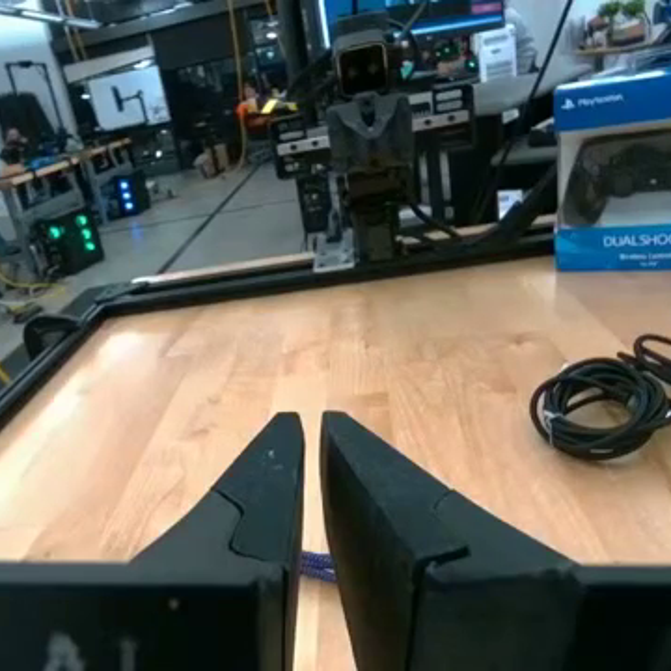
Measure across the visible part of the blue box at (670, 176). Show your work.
Actual size ~ 18.2 cm
Edge pixels: (670, 69), (670, 267)
Size in the image = 267 - 69 = 198 px
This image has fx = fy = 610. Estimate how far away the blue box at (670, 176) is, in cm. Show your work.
Distance = focal length * actual size / size in the image = 610 * 18.2 / 198 = 56.1 cm
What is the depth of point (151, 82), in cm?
596.1
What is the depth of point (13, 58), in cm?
573.4
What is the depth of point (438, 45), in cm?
130.5
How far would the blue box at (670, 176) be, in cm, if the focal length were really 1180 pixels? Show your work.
Distance = focal length * actual size / size in the image = 1180 * 18.2 / 198 = 108.5 cm
